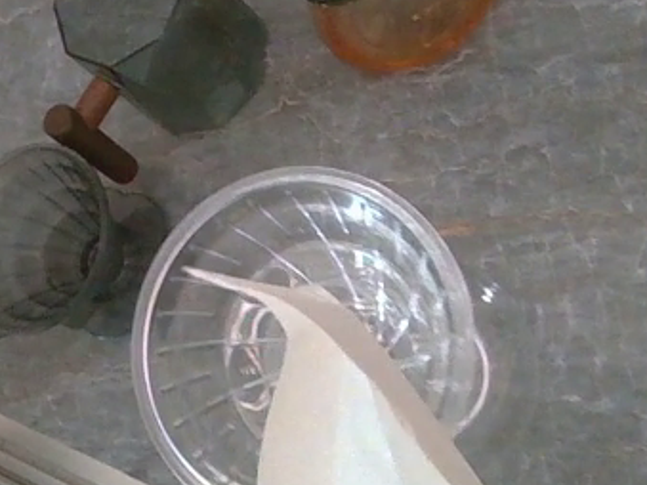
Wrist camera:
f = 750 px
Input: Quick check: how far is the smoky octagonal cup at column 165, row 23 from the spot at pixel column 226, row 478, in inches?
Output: ~9.3 in
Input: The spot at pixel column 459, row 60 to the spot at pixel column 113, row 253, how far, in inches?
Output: Close to 8.5 in.
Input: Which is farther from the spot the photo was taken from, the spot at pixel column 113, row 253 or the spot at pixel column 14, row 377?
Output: That would be the spot at pixel column 14, row 377.
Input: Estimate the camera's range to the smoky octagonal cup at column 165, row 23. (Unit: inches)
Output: Roughly 14.6 in from the viewpoint.
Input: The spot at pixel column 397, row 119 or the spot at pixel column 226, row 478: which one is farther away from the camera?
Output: It's the spot at pixel column 397, row 119.
